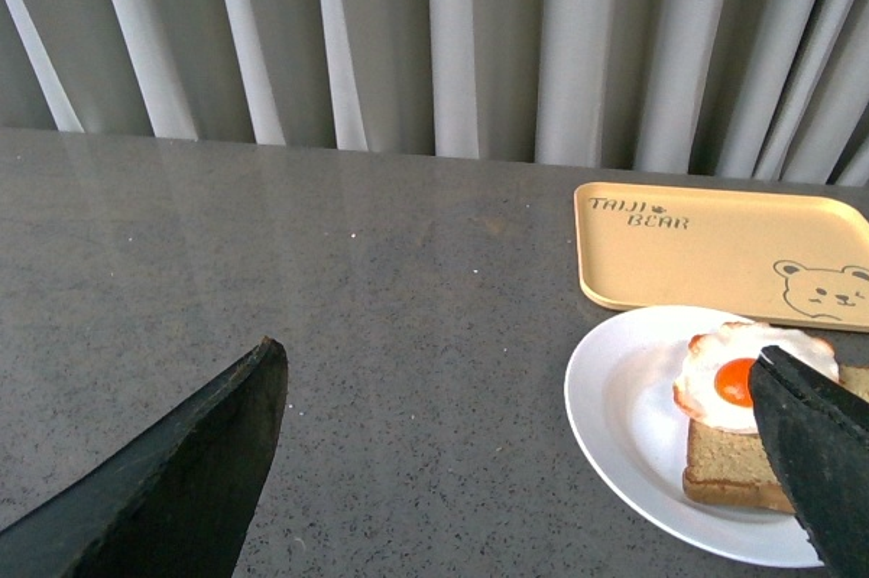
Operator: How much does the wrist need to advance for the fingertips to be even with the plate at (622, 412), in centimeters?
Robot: The plate at (622, 412) is 19.9 centimeters ahead.
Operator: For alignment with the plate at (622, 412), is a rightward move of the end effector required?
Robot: Yes.
